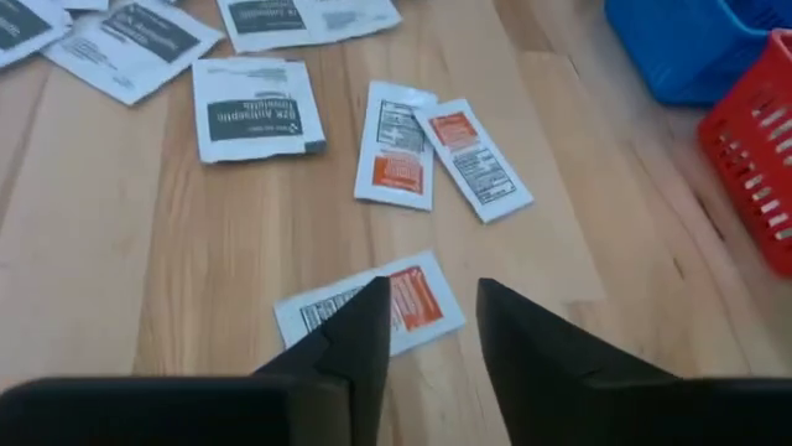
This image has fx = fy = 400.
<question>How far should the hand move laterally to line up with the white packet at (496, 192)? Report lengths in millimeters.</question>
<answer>34 millimeters right</answer>
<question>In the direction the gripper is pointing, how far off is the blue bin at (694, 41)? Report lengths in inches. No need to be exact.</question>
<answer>5 inches</answer>
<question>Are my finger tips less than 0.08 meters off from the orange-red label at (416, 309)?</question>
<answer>Yep</answer>
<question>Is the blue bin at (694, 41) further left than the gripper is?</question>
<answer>Nope</answer>
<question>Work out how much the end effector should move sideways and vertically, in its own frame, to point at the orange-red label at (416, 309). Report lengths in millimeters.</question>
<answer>3 millimeters left and 25 millimeters down</answer>
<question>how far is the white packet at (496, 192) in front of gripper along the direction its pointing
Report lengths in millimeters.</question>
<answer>78 millimeters</answer>
